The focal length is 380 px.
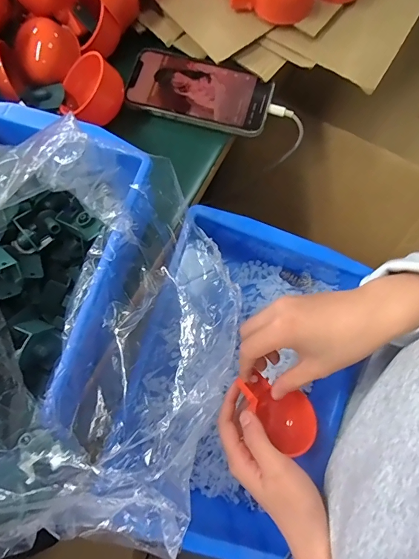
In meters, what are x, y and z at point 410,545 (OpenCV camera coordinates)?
(0.113, 0.150, 0.216)

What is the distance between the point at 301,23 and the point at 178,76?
0.14 meters

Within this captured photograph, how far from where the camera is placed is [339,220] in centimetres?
52.3

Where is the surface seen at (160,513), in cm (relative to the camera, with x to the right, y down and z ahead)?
(-2.5, 11.7, 19.1)

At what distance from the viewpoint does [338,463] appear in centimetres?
30.8

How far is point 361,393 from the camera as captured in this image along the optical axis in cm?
36.9

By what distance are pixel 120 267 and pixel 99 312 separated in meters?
0.04

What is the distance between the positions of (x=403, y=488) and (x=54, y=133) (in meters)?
0.30

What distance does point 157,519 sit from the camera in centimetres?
18.8

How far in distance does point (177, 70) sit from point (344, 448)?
0.39 m

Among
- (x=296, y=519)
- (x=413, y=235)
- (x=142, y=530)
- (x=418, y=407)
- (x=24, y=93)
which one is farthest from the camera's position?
(x=413, y=235)

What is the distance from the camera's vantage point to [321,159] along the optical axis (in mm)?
497

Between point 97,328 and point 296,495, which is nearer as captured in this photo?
point 97,328

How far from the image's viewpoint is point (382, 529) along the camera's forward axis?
234 millimetres

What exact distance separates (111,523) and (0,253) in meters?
0.18

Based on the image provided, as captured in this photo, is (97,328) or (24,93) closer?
(97,328)

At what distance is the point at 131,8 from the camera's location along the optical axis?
38.8 centimetres

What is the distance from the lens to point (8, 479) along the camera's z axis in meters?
0.21

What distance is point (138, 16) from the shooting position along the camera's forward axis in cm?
41.1

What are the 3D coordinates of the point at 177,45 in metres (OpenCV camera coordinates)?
(-0.035, -0.250, 0.409)

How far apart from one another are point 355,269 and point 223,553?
11.35 inches

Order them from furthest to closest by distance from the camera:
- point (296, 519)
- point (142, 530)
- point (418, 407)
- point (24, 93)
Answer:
point (24, 93), point (296, 519), point (418, 407), point (142, 530)

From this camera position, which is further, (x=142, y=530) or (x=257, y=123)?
(x=257, y=123)
